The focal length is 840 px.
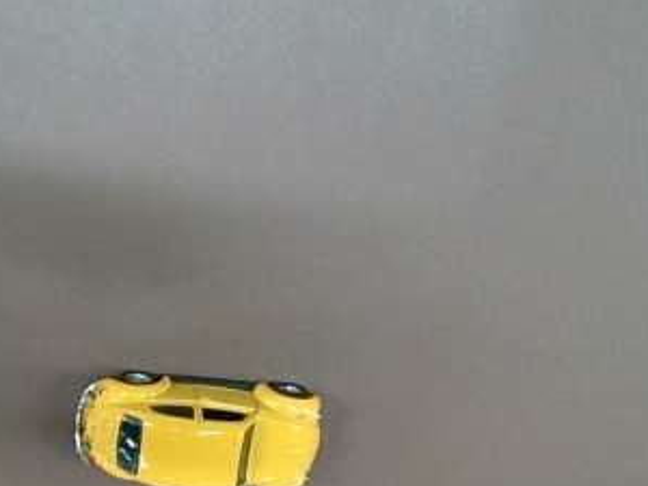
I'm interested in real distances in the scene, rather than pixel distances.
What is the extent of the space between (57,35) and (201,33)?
5.7 cm

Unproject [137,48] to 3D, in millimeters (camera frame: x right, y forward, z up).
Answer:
(-75, 336, 77)

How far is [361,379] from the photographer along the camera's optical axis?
39.1 cm

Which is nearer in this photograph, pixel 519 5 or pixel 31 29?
pixel 31 29

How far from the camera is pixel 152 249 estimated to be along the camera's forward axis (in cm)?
35.5

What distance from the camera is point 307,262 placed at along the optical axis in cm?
37.3

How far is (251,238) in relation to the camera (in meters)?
0.364

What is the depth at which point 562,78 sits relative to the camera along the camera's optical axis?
0.381m

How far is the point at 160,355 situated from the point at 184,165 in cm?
8.5

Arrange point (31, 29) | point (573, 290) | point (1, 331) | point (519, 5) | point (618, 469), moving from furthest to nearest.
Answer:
point (618, 469)
point (573, 290)
point (519, 5)
point (1, 331)
point (31, 29)

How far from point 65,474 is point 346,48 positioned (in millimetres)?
224

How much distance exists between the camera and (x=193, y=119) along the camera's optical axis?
347 mm

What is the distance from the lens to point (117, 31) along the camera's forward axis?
0.333 meters

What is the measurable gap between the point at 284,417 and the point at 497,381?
0.358ft

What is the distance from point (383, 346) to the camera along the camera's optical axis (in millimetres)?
390

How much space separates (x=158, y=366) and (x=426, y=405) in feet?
0.422

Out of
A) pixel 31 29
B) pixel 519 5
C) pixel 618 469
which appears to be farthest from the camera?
pixel 618 469

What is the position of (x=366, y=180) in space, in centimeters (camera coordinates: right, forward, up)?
(1.7, 37.0, 2.6)

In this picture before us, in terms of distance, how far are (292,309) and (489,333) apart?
9.4cm

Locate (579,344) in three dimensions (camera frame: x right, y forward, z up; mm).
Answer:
(119, 412, -49)

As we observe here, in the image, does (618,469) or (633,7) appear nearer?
(633,7)

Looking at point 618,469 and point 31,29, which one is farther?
point 618,469

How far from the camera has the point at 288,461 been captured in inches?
14.32
